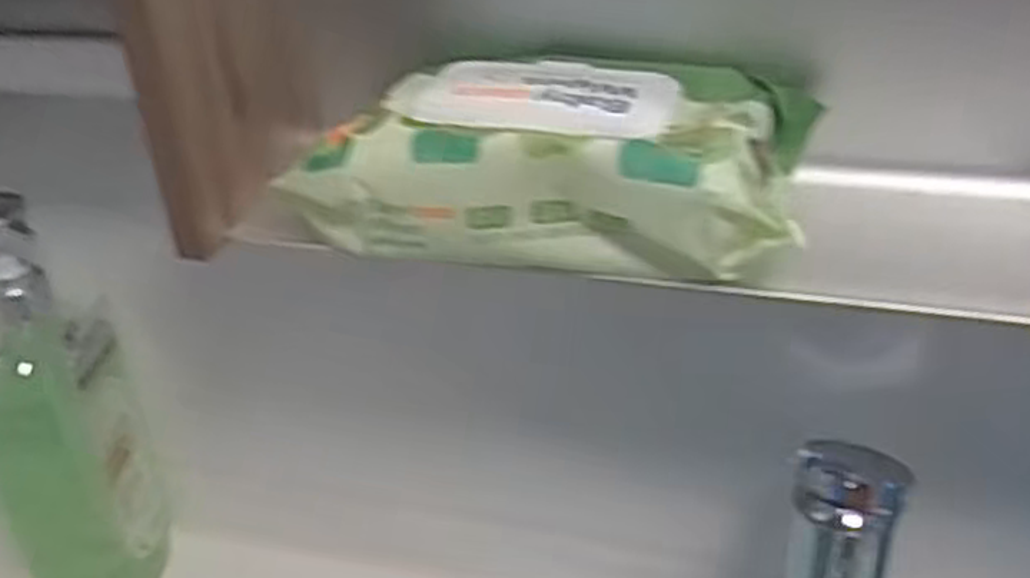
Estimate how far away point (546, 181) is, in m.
0.37
